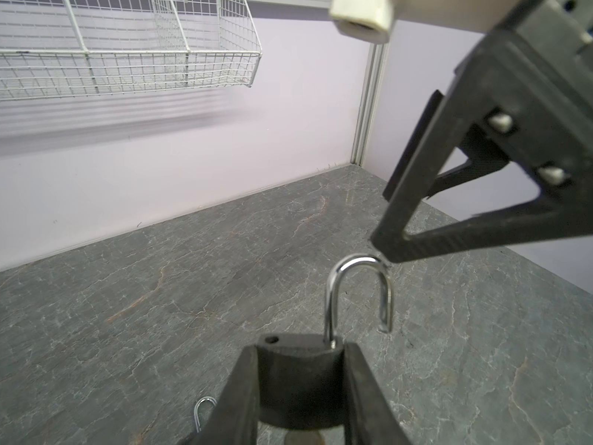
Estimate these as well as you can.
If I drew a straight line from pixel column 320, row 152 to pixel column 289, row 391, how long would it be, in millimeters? 734 millimeters
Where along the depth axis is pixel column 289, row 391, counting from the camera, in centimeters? 8.7 centimeters
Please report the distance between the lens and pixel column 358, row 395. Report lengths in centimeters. 7.0 centimeters
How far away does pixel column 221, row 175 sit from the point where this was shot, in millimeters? 611 millimeters
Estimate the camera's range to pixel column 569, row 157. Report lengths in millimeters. 70 millimeters
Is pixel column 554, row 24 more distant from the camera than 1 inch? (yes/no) yes
